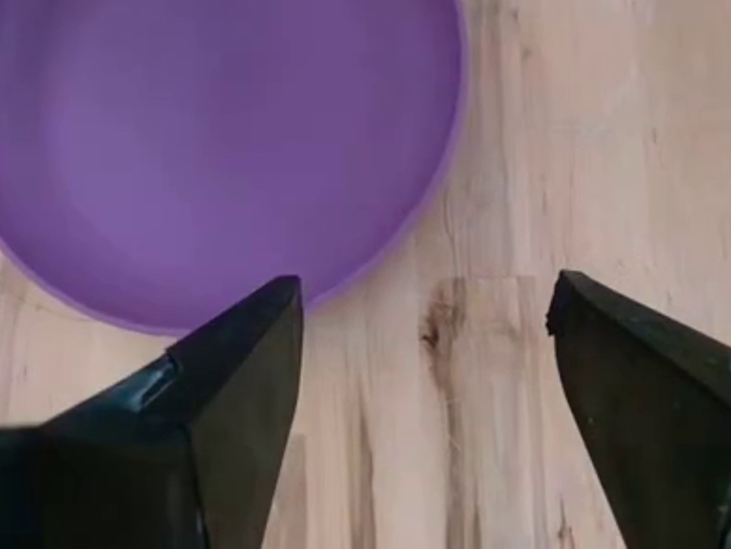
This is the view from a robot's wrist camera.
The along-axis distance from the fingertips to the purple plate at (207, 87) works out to 0.150 m.
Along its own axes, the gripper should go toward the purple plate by 0.077 m left and 0.018 m up.
